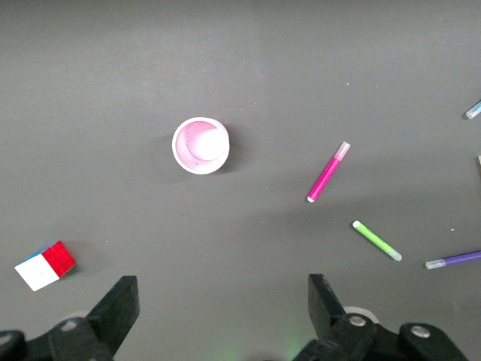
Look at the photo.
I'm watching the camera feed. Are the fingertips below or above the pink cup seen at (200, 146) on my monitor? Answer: The fingertips appear below the pink cup seen at (200, 146) in the picture.
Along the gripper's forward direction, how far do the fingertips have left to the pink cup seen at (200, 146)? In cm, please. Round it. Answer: 40 cm from the fingertips.
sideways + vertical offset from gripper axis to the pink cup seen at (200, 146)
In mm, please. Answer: Move the gripper 71 mm to the left and 99 mm up.
